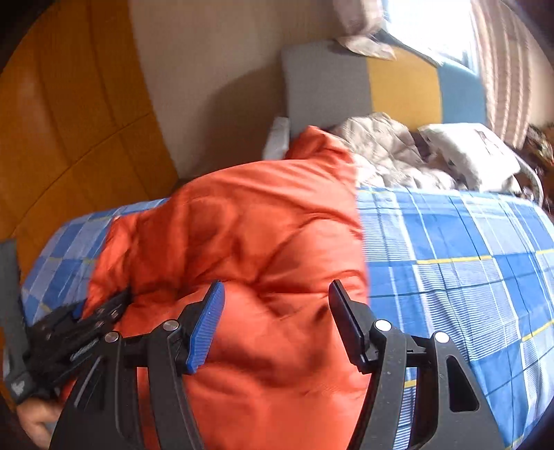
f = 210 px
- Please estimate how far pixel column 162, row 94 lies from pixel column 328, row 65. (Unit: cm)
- 110.5 centimetres.
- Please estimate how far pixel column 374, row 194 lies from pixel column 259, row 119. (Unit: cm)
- 101.9 centimetres.
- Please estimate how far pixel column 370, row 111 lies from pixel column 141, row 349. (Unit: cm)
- 99.1 centimetres.
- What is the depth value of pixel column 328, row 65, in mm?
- 682 millimetres.
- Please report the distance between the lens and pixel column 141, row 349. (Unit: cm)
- 6.1 centimetres.
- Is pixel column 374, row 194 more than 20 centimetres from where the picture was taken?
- Yes.
